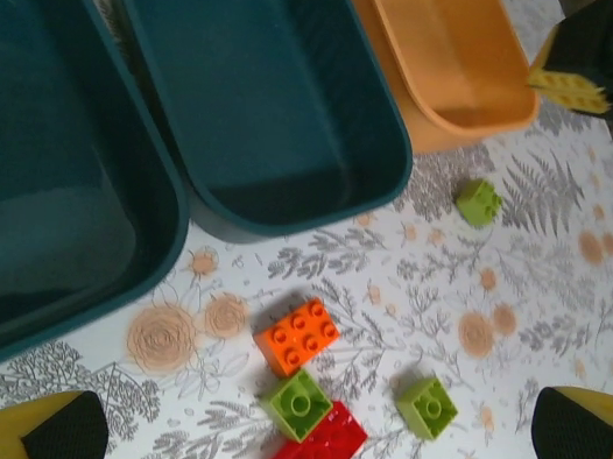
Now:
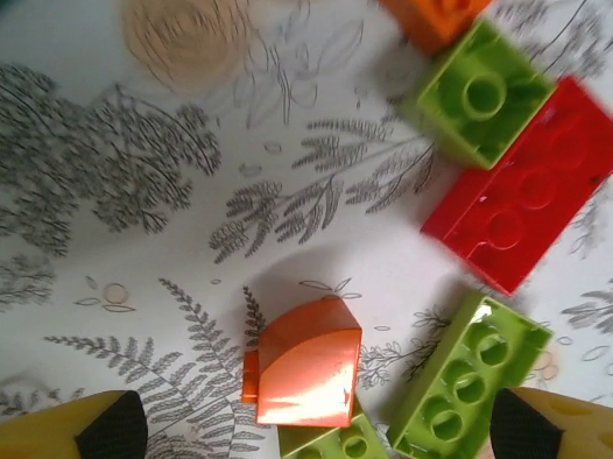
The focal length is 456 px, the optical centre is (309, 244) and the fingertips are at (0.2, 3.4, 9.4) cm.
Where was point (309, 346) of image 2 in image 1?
out of view
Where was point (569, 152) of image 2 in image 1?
[338, 438]
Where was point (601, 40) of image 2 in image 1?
[359, 381]
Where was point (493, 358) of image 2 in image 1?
out of view
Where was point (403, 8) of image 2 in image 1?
[269, 355]
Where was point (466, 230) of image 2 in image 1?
out of view
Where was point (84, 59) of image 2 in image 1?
[101, 346]
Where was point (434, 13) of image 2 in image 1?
[283, 361]
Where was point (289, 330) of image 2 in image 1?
out of view
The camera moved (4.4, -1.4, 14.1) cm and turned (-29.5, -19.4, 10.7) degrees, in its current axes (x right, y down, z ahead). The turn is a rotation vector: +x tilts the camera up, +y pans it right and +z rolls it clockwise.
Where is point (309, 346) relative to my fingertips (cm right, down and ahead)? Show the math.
Match in image 1: out of view, so can't triangulate
Estimated depth ~ 13.1 cm
Right of the camera = (x - centre x) * depth / focal length = (309 - 309) * 13.1 / 456 = 0.0 cm
Down from the camera = (y - centre y) * depth / focal length = (346 - 244) * 13.1 / 456 = 2.9 cm
Offset = (right, down, depth) - fingertips = (0.0, 2.9, 13.1) - (0.2, 3.4, 9.4) = (-0.2, -0.5, 3.7) cm
Would the fingertips close on that exact spot? no
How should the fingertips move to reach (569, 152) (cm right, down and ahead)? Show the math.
Match in image 1: (338, 438)
Lens distortion: small
Without the rotation = (338, 438) rotated by (29.5, 19.4, -10.7) degrees = (512, 173)
Parallax in x = 512 - 569 = -57 px
Pixels from centre = 512 - 309 = 203 px
Depth = (focal length * move right - pixels from centre * move ahead) / parallax = (456 * 4.4 - 203 * 14.1) / (-57) = (2006.4 - 2862.3) / (-57) = -855.9 / (-57) = 15.0 cm
Right of the camera = (x - centre x) * depth / focal length = (569 - 309) * 15.0 / 456 = 8.6 cm
Down from the camera = (y - centre y) * depth / focal length = (152 - 244) * 15.0 / 456 = -3.0 cm
Offset = (right, down, depth) - fingertips = (8.6, -3.0, 15.0) - (0.2, 3.4, 9.4) = (8.4, -6.4, 5.6) cm
Would the fingertips close on that exact spot? no
